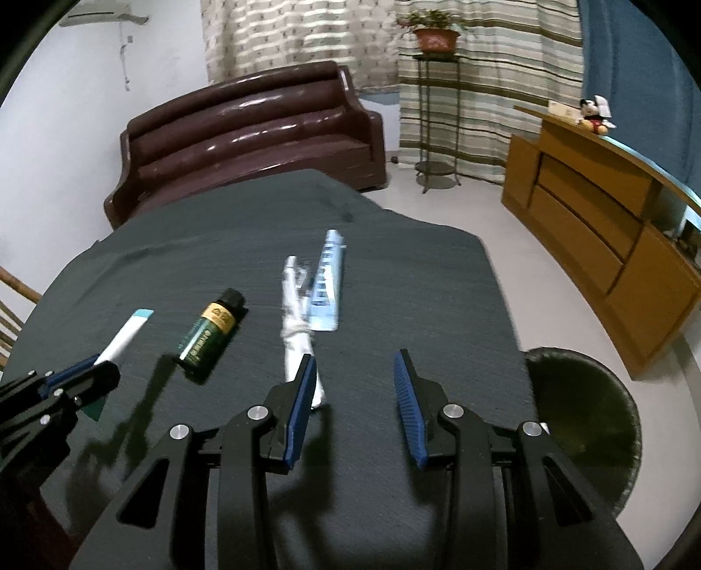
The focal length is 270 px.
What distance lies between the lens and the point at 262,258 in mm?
244

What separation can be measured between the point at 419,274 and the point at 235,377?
0.509ft

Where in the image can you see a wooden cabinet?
(614, 228)

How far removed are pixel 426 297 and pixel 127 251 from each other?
0.42 metres

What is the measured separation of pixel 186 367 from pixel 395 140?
7.648ft

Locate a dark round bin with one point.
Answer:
(587,417)

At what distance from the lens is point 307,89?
1566mm

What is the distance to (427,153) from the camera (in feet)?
5.39

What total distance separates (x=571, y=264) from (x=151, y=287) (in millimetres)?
1440

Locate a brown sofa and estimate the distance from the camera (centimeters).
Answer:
(254, 127), 160.8 centimeters

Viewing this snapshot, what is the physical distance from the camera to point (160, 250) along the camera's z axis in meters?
0.28

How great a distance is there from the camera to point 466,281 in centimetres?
19.9

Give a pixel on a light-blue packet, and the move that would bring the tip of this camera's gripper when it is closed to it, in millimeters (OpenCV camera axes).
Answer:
[327,285], offset (-22, -44, 67)

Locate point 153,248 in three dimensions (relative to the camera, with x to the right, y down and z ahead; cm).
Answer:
(-27.4, -6.5, 28.5)

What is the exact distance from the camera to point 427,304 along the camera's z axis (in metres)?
0.19

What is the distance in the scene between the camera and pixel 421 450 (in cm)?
6.4

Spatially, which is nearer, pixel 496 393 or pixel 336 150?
pixel 496 393

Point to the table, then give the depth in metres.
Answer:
(219, 246), 0.271 metres

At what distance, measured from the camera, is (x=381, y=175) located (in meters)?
1.66

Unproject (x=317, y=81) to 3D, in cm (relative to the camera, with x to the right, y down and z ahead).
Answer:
(-29.0, -164.9, 156.7)

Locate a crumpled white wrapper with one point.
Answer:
(298,325)

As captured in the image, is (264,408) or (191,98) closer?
(264,408)

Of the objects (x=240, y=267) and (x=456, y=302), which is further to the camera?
(x=240, y=267)
